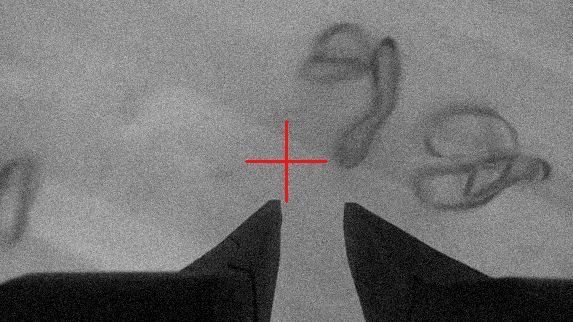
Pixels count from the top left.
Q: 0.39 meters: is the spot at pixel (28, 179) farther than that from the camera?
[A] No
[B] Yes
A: A
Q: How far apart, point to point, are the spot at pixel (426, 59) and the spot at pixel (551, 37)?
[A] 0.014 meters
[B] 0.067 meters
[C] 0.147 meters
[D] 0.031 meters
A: B
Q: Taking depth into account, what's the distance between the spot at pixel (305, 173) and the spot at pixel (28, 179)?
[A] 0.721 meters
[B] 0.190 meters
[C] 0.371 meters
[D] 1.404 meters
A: B
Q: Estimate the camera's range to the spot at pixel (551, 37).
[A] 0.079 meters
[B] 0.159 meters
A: B
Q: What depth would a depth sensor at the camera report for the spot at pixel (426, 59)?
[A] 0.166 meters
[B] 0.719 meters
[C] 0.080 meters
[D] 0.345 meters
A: A
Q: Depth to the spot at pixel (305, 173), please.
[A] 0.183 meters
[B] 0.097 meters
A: A
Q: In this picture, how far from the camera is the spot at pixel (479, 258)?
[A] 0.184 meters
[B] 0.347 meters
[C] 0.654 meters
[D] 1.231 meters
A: A
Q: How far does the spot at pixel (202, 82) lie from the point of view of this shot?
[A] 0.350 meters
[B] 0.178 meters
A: B
